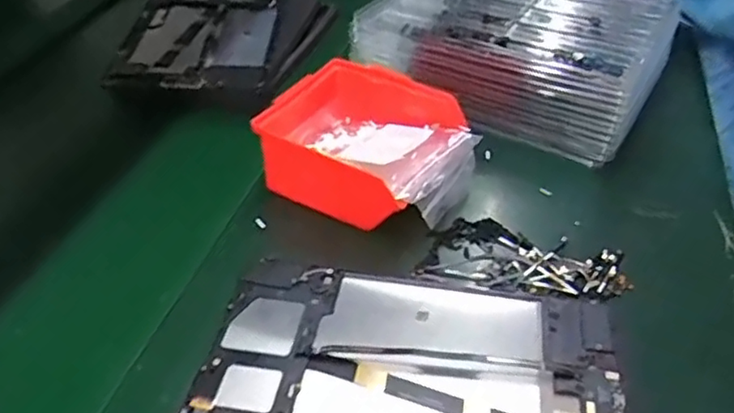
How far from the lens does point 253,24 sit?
700 millimetres

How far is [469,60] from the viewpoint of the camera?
57.5 centimetres

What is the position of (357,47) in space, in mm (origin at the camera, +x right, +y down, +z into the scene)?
(-8, -155, 633)

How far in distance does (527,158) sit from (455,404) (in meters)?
0.28

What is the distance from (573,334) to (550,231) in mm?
116

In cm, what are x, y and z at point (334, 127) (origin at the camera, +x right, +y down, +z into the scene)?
(-2.8, -7.1, 58.9)

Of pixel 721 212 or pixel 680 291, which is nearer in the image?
pixel 680 291

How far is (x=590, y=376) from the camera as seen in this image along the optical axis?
37.1cm

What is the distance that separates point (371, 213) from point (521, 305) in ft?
0.42

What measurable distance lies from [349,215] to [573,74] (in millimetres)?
224

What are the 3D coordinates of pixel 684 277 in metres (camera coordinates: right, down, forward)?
(0.236, 0.053, 0.467)

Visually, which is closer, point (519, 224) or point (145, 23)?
point (519, 224)

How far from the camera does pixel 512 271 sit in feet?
1.53

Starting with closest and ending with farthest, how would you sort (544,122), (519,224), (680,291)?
(680,291) < (519,224) < (544,122)

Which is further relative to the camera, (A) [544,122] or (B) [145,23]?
(B) [145,23]

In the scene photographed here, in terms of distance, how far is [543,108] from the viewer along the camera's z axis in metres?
0.56

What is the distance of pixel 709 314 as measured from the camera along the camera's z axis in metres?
0.44

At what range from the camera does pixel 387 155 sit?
0.53 meters

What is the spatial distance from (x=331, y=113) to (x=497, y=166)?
0.15m

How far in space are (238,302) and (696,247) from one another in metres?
0.35

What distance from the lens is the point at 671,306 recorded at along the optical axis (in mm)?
444

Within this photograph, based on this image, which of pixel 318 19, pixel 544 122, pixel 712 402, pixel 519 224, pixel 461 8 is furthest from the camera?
pixel 318 19

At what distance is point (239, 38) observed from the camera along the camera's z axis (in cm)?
67.9
